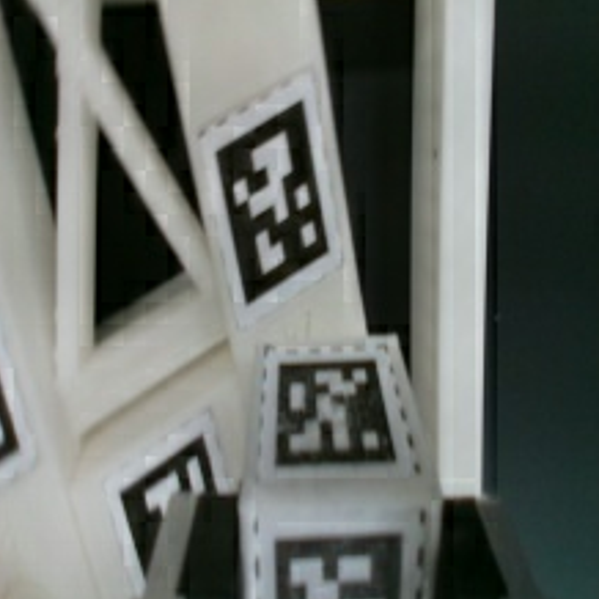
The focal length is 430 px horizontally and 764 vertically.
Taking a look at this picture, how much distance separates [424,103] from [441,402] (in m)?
0.073

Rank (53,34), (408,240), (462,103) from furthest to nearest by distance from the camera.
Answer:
(408,240) → (462,103) → (53,34)

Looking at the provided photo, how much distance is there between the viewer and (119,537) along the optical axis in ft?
0.320

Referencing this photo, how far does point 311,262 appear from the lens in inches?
3.76

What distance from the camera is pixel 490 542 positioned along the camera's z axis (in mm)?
68

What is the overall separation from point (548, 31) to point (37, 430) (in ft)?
0.691

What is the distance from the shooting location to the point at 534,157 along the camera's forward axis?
19.9 cm

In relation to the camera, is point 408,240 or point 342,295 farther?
point 408,240

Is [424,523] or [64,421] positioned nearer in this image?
[424,523]

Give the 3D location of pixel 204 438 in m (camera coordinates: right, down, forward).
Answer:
(-0.021, 0.017, 0.097)

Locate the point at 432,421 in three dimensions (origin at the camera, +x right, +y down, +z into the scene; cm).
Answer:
(5.9, 3.1, 19.3)

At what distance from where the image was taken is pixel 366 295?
19.7cm

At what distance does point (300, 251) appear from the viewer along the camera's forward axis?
0.095 metres

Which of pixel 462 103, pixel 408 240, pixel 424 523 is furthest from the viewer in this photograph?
pixel 408 240

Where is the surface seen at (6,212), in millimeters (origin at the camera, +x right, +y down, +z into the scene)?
(-62, -10, 93)

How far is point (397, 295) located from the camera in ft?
0.656

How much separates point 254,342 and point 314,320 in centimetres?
1.4

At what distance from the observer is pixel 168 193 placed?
98 mm

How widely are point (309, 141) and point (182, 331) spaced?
0.126 ft

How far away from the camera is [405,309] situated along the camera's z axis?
0.661 ft

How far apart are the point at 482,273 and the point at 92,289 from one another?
0.147 metres
